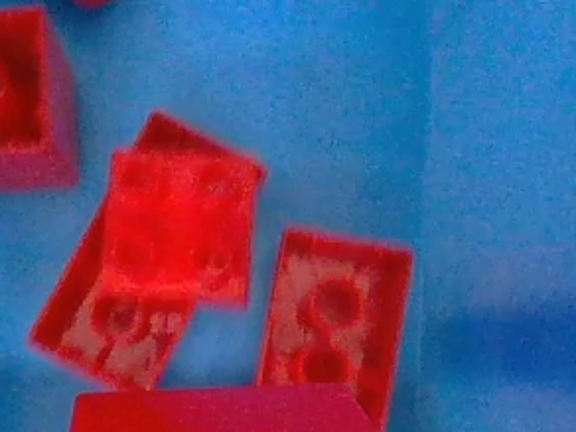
**Question:** Range to the spot at pixel column 95, row 127?
[1] 20.8 cm
[2] 31.9 cm
[3] 48.8 cm
[4] 13.6 cm
**Answer:** [1]

**Question:** From this vantage point, how far off is the spot at pixel column 164, row 330?
[1] 18.1 cm
[2] 8.3 cm
**Answer:** [1]

**Question:** Estimate the distance between the camera and the spot at pixel column 346, row 93.
[1] 12.9 cm
[2] 61.4 cm
[3] 36.5 cm
[4] 21.7 cm
**Answer:** [4]

**Question:** Along the viewing direction, how far away is the spot at pixel column 158, row 381?
[1] 10.7 cm
[2] 19.7 cm
[3] 3.2 cm
[4] 5.8 cm
**Answer:** [2]

**Question:** How far does the camera sit from the spot at pixel column 432, row 411?
[1] 18.9 cm
[2] 9.3 cm
**Answer:** [1]

**Question:** In the actual world, the spot at pixel column 158, row 381 is how far from the spot at pixel column 95, row 127?
[1] 7.1 cm
[2] 1.6 cm
[3] 0.7 cm
[4] 3.3 cm
**Answer:** [1]

**Question:** Say the depth of the spot at pixel column 77, row 221.
[1] 20.3 cm
[2] 41.6 cm
**Answer:** [1]

